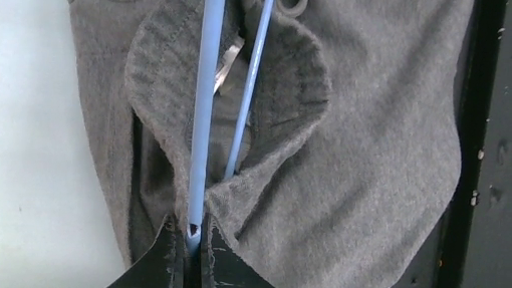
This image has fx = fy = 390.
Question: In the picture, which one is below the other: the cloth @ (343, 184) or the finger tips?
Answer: the finger tips

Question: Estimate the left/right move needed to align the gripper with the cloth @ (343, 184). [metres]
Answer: right: 0.077

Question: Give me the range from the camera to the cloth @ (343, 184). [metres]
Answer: 0.204

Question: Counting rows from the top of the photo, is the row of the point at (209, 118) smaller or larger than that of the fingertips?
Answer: smaller

